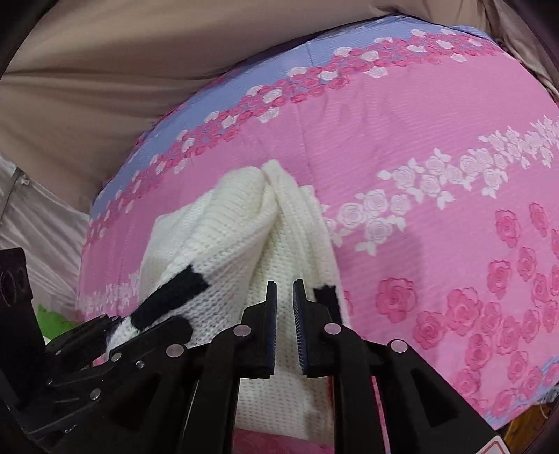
Which of the two, the point at (x=447, y=344) or the point at (x=391, y=120), is further from the camera? Reply in plain English.
The point at (x=391, y=120) sits farther back.
Tell me the distance from the camera to the point at (x=118, y=256). Report lengths in mm. Reply in plain English.
The point at (x=118, y=256) sits about 382 millimetres away.
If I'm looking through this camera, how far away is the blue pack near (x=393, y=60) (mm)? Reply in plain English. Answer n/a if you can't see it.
n/a
